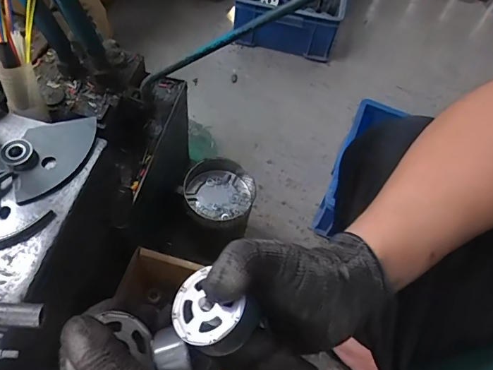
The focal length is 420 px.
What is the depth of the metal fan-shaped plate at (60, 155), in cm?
45.9
